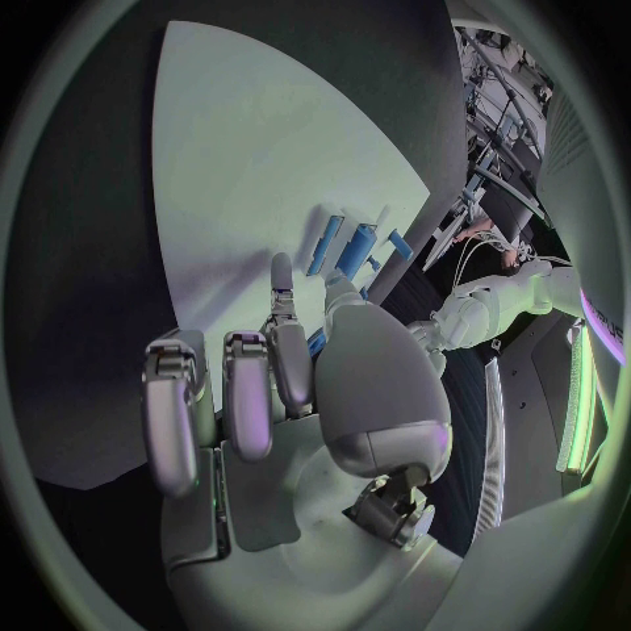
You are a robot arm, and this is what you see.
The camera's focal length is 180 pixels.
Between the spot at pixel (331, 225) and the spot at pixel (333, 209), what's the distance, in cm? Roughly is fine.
1 cm
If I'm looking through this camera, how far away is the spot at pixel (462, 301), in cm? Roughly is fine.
29 cm
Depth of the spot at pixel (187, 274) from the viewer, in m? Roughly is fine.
0.09 m
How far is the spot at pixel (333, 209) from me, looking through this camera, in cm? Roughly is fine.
13 cm
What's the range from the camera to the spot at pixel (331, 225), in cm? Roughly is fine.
14 cm
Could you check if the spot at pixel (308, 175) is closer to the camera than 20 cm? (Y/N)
Y
